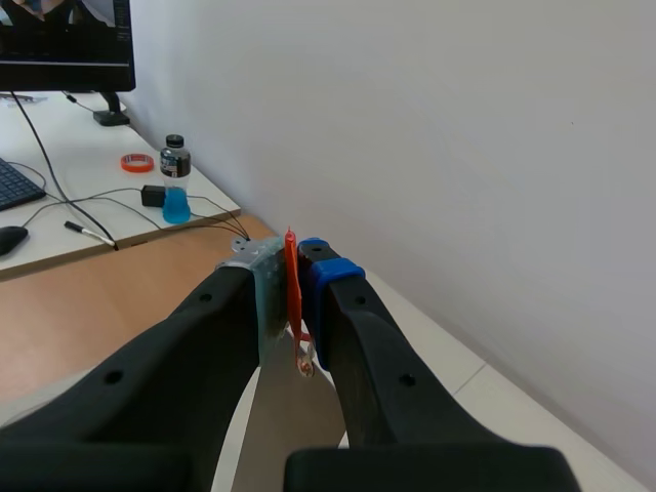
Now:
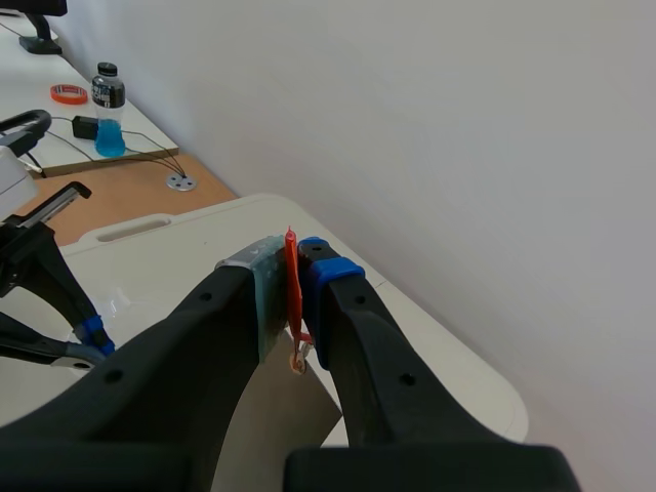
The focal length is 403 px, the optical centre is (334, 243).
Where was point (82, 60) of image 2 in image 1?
[149, 131]
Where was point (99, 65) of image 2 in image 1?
[168, 137]
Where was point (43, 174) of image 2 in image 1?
[115, 247]
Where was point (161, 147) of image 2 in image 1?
[224, 209]
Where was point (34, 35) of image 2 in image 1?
[106, 109]
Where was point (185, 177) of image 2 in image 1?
[248, 240]
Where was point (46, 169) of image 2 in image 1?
[118, 241]
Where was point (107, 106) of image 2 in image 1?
[174, 175]
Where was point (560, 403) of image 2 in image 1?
out of view
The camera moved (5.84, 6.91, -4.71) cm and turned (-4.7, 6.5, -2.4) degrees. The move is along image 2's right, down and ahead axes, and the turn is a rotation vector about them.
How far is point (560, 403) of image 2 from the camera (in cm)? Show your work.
In image 1: out of view, so can't triangulate
Estimated depth ≈ 67.3 cm
